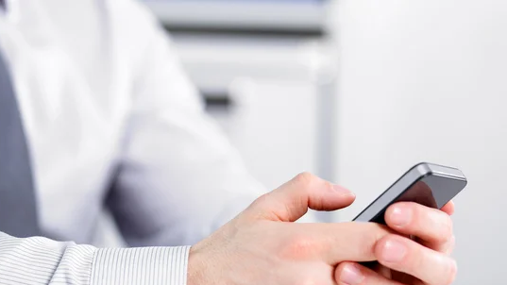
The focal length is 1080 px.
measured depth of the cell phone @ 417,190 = 78 centimeters
